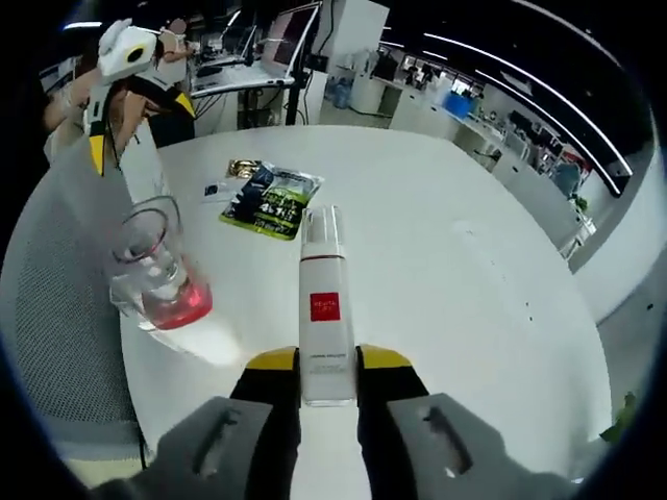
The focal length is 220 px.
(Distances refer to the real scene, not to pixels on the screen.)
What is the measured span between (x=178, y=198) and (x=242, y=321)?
0.782 ft

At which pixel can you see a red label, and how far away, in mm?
(324, 314), 108 mm

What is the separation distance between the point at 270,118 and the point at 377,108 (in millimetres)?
2048

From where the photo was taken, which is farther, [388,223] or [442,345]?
[388,223]

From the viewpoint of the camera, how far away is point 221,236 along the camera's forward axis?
10.31 inches

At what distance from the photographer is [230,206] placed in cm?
29.7

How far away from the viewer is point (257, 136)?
1.498ft

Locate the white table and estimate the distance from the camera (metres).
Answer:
(438, 240), 0.347 metres

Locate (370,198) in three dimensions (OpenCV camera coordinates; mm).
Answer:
(68, -89, 376)

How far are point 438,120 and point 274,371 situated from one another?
2.706 metres

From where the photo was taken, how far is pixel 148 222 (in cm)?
6.3

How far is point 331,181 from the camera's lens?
1.263 feet

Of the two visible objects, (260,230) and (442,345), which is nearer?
(442,345)

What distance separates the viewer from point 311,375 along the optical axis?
9.0 centimetres

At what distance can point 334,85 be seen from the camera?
2876 millimetres

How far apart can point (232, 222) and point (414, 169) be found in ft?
1.459

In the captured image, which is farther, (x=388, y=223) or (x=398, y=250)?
(x=388, y=223)

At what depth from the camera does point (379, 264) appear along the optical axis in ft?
0.942

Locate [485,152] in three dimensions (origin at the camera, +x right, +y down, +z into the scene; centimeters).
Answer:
(279.4, -175.9, 298.7)
